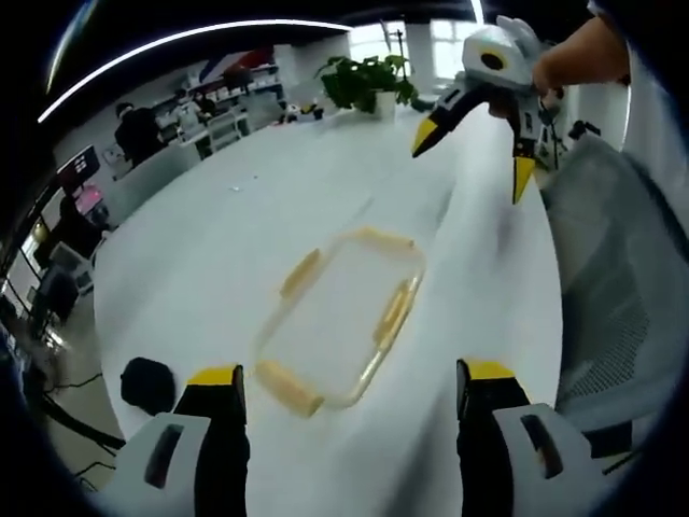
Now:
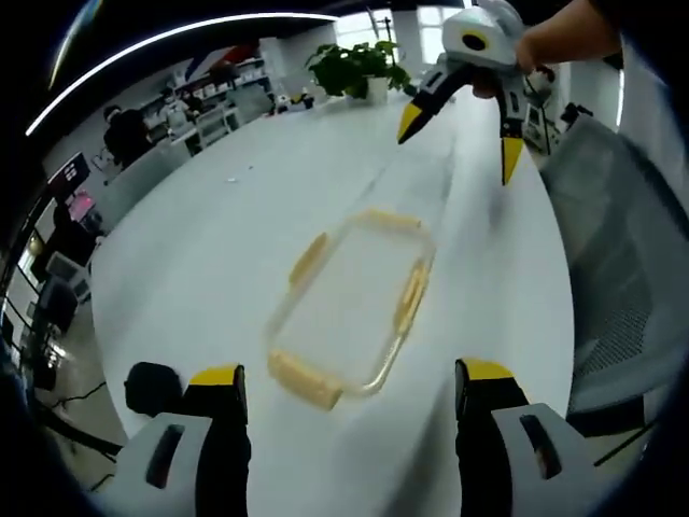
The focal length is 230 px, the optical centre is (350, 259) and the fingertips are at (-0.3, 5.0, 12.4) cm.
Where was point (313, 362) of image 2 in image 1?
[297, 371]
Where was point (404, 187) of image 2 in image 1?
[400, 206]
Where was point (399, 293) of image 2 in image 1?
[381, 313]
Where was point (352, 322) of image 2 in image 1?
[337, 336]
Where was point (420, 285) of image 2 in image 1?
[404, 306]
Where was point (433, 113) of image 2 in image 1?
[448, 129]
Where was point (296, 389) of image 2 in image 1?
[279, 396]
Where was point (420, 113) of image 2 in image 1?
[435, 129]
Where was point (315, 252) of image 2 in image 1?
[307, 268]
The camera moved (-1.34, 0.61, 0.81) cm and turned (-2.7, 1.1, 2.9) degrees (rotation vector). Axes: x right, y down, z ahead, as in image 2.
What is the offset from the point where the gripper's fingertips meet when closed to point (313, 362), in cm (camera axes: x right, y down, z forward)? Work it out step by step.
Match in image 1: (297, 371)
Lens distortion: too large to triangulate
Depth by eye ≈ 16.8 cm
Right of the camera ≈ -2.9 cm
Down from the camera ≈ 8.2 cm
From the fingertips = (right, down, depth) - fingertips = (-2.9, 8.2, 16.8) - (-0.3, 5.0, 12.4) = (-2.6, 3.2, 4.4) cm
Is that point where the fingertips would close? no
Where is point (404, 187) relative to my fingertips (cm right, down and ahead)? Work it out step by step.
Match in image 1: (400, 206)
Lens distortion: too large to triangulate
Depth by eye ≈ 30.9 cm
Right of the camera ≈ 7.6 cm
Down from the camera ≈ -10.2 cm
From the fingertips = (right, down, depth) - fingertips = (7.6, -10.2, 30.9) - (-0.3, 5.0, 12.4) = (7.9, -15.2, 18.5) cm
Is that point where the fingertips would close? no
